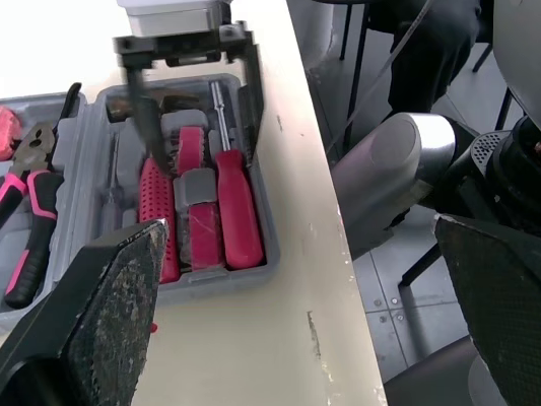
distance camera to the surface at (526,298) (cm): 7.0
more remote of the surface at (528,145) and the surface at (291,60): surface at (291,60)
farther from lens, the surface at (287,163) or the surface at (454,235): surface at (287,163)
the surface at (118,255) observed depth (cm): 7.3
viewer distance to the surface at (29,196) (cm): 24.8
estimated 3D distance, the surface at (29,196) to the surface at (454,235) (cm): 24.7
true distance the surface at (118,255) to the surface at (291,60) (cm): 33.8
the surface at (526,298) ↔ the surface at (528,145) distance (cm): 26.9
